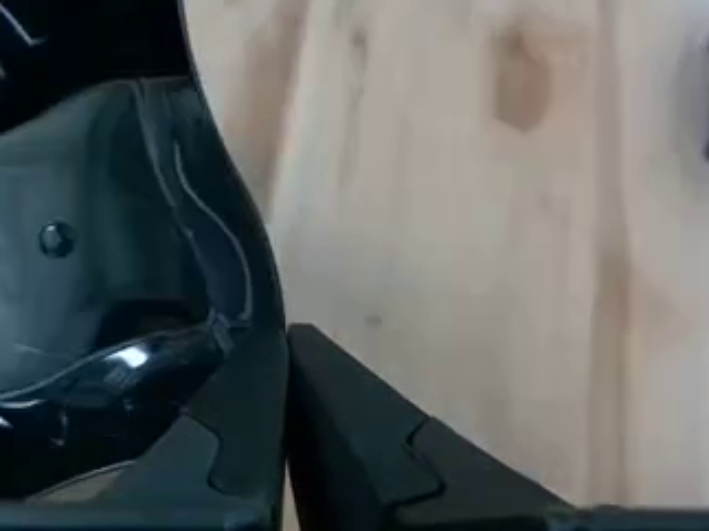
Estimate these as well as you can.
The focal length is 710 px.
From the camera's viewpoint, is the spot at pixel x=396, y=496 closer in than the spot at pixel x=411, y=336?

Yes.

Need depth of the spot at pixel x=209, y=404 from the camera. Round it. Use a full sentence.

In this image, the depth of the spot at pixel x=209, y=404 is roughly 8 cm.

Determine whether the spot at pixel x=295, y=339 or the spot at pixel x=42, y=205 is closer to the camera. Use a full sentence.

When the spot at pixel x=295, y=339 and the spot at pixel x=42, y=205 are compared by distance to the camera, the closer is the spot at pixel x=295, y=339.

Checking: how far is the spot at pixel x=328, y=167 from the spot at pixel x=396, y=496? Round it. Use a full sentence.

As the crow flies, the spot at pixel x=328, y=167 to the spot at pixel x=396, y=496 is 13 cm.

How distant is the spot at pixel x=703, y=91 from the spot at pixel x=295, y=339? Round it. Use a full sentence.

A string stretched from the spot at pixel x=295, y=339 to the spot at pixel x=703, y=91 would measure 19 cm.

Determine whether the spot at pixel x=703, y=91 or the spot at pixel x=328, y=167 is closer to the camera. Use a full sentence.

The spot at pixel x=703, y=91 and the spot at pixel x=328, y=167 differ in depth, and the closer of them is the spot at pixel x=328, y=167.

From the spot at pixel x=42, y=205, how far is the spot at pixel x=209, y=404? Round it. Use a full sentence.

A straight line from the spot at pixel x=42, y=205 to the spot at pixel x=209, y=404 would be 8 cm long.

